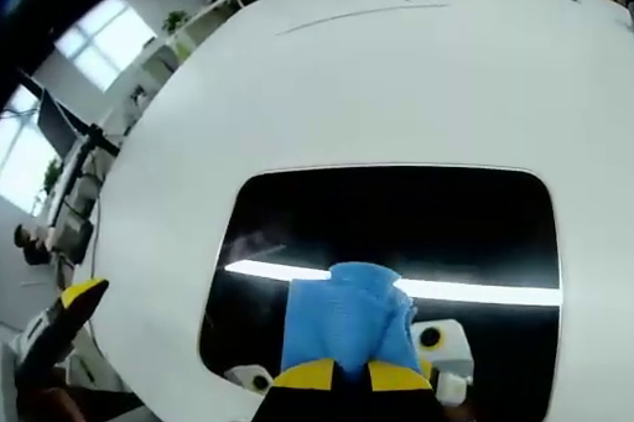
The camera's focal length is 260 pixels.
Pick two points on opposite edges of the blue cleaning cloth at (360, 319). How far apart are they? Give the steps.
Real size ≈ 5.9 cm
Edge pixels: (285, 327), (413, 314)
Size in the image = sqrt((413 - 285)^2 + (327 - 314)^2) = 129 px
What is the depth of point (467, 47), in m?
0.195
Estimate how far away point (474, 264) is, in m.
0.127
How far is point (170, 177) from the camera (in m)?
0.277
